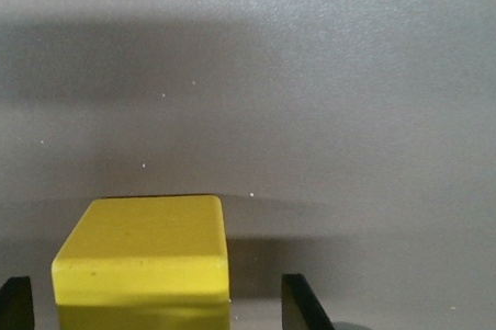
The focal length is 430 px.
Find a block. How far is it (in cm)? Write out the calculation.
Position in the image: (141, 277)
Endpoints: (55, 297), (229, 293)
Apparent span = √((229 - 55)² + (297 - 293)²) = 174 px
Real span ≈ 5.1 cm
Depth = focal length × real span / apparent span = 430 × 5.1 / 174 = 12.6 cm
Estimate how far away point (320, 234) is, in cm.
16.4
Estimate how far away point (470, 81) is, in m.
0.15
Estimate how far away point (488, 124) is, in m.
0.15
